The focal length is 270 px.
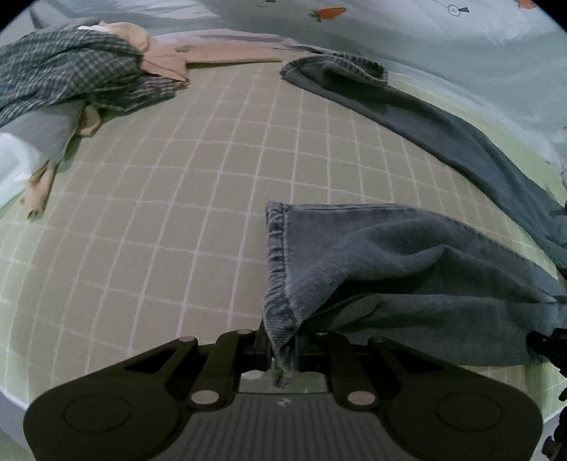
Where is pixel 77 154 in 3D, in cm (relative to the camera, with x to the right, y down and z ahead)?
(-26.7, -14.1, 24.8)

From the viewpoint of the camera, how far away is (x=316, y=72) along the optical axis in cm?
33.4

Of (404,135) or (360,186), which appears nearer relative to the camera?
(360,186)

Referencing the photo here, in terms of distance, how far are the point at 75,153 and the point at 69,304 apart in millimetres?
207

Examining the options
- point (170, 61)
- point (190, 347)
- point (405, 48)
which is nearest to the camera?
point (190, 347)

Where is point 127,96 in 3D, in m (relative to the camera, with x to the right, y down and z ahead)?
(-0.217, -0.231, 0.272)

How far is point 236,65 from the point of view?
0.37 meters

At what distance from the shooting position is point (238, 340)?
93mm

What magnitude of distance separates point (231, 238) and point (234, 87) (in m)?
0.26

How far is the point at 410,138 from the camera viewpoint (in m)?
0.33

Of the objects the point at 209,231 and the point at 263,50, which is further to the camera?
the point at 263,50

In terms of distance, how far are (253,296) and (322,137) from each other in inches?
8.53

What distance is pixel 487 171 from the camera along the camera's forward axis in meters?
0.34

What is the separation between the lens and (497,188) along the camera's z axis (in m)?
0.32

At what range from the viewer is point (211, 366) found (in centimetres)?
7.5

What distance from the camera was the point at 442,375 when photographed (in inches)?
2.60

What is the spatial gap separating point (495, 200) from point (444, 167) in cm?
10.6

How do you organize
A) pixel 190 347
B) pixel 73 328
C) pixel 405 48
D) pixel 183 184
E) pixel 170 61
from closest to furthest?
pixel 190 347
pixel 73 328
pixel 183 184
pixel 170 61
pixel 405 48

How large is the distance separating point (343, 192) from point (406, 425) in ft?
0.81

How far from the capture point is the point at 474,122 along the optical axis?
1.398 ft

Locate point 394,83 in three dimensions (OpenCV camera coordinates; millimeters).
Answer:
(224, -361, 416)

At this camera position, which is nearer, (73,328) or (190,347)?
(190,347)

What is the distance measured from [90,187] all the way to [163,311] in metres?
0.17
